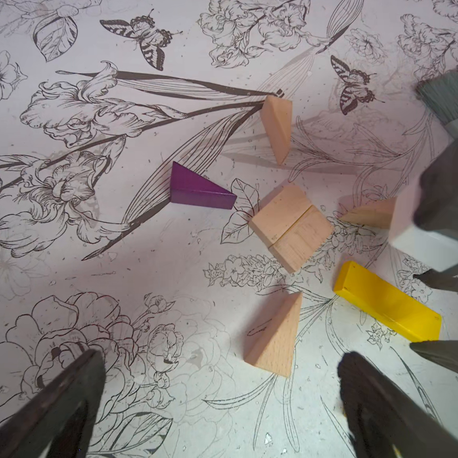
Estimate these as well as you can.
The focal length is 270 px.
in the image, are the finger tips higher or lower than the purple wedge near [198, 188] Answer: Lower
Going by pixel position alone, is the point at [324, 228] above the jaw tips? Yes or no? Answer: Yes
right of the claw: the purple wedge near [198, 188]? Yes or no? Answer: No
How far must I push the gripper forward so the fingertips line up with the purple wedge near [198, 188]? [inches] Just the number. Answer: 6.0
